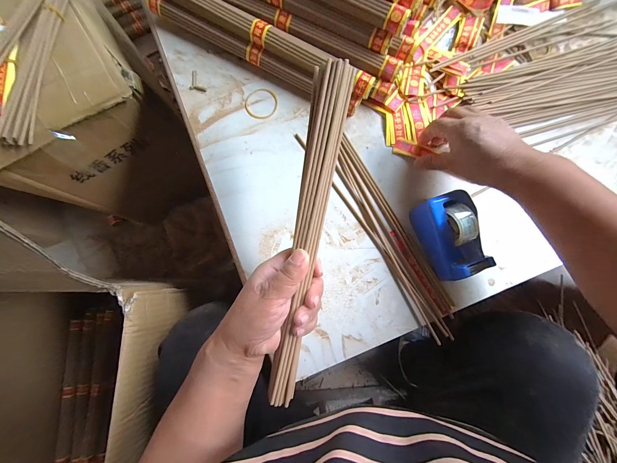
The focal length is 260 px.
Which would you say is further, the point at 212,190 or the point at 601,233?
the point at 212,190

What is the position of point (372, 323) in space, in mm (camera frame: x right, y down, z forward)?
(79, 114, 323)

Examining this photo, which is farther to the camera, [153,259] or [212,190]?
[153,259]

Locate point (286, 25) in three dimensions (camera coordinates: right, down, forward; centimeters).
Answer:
(-2.8, -26.6, 33.7)

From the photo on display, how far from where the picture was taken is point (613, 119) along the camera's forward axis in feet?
1.224

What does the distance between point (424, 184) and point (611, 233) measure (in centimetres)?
17.8

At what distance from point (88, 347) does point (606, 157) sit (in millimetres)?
1005

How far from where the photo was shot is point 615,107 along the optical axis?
372mm

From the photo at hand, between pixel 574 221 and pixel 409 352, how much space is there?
49.3cm

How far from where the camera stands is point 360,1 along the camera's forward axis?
302 mm

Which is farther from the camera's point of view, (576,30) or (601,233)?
(576,30)

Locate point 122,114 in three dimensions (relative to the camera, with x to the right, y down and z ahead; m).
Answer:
(-0.311, -0.195, 0.436)

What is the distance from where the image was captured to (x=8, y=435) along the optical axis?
50.8 centimetres

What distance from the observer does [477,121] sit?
0.908 ft

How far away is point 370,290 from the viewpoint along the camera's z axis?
328 mm

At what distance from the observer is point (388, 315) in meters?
0.324

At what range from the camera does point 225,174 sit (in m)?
0.344

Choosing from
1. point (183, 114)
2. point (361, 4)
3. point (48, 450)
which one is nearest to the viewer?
point (361, 4)

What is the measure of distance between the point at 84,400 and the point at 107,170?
0.516m

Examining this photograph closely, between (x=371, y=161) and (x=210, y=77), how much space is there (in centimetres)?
25.5

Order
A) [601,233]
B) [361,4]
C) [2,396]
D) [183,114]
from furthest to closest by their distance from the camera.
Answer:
[2,396] → [183,114] → [361,4] → [601,233]

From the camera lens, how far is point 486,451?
0.669ft

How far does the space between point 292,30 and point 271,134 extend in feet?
0.438
